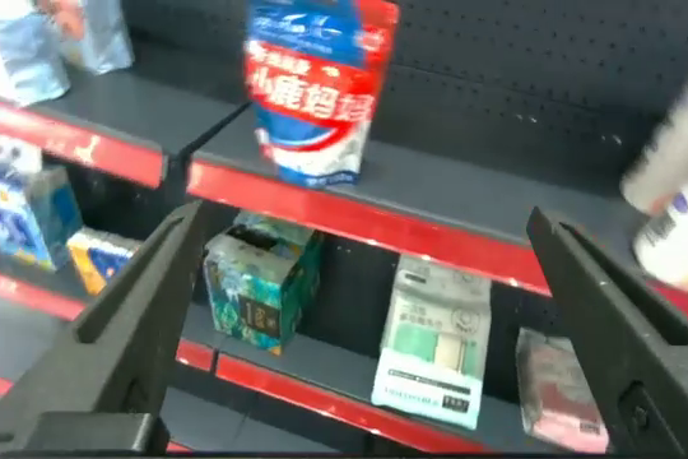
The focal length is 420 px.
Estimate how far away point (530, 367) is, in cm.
72.4
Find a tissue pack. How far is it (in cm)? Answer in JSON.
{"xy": [430, 376], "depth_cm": 66.9}
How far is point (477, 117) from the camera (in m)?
0.63
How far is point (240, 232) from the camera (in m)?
0.66
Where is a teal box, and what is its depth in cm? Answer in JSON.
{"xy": [261, 260], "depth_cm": 61.8}
